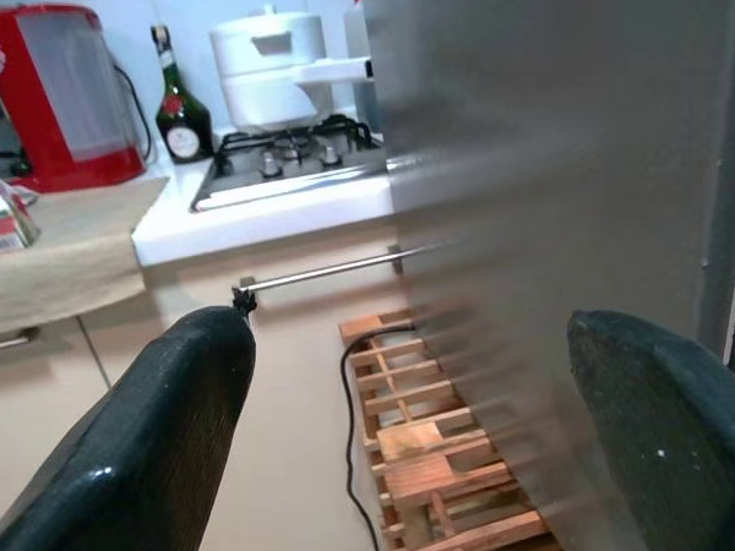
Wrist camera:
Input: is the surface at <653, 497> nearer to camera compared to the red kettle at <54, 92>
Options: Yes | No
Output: Yes
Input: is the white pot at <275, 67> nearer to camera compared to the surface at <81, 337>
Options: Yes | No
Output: No
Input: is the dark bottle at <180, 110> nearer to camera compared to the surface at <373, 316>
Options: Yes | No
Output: No
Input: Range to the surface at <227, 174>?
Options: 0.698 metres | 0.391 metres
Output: 0.698 metres
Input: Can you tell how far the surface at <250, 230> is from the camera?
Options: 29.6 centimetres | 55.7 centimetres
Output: 55.7 centimetres
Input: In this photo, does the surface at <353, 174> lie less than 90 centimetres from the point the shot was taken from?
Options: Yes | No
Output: Yes
